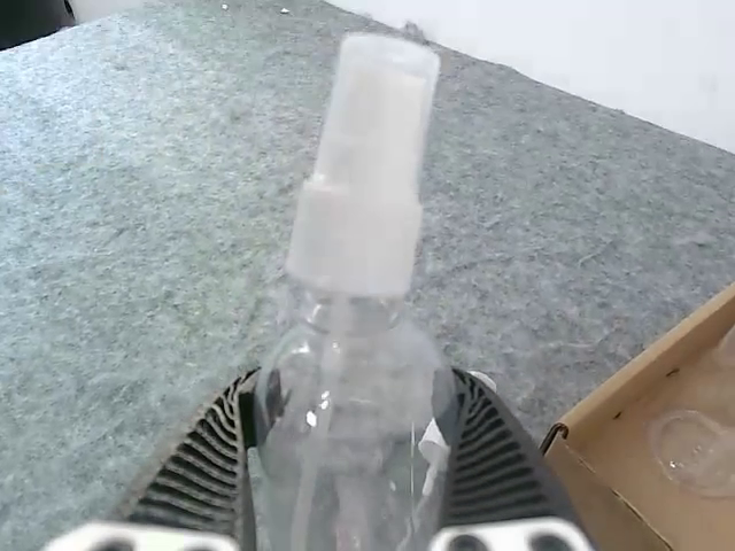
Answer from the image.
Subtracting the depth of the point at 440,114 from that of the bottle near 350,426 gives -31 centimetres.
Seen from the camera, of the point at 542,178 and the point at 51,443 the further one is the point at 542,178.
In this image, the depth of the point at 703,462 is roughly 23 centimetres.
